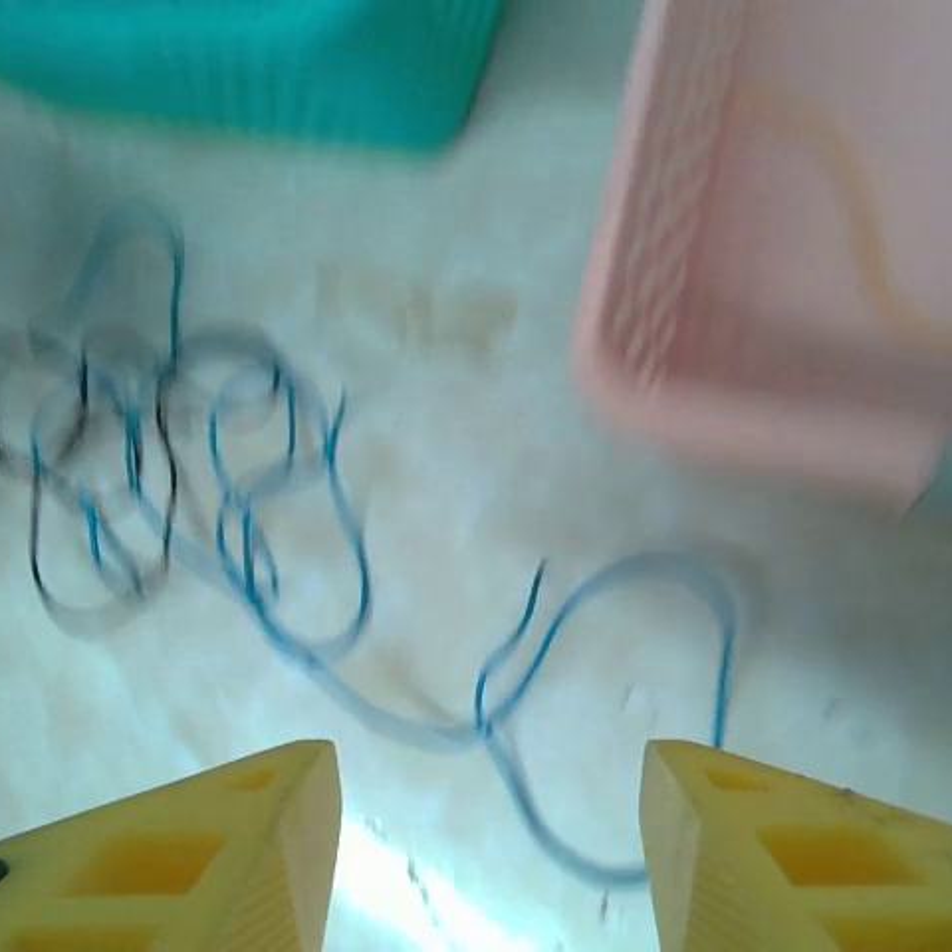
### What is the projected distance from the fingertips to the pink basket at pixel (x=730, y=342) along the approach direction?
14.9 cm

### Where does the teal basket at pixel (x=330, y=70) sit relative to the end effector, in its frame, along all three axes?
3.9 cm left, 8.1 cm up, 14.8 cm forward

### Is the pink basket at pixel (x=730, y=342) left or right of the gripper, and by how much?
7.0 cm right

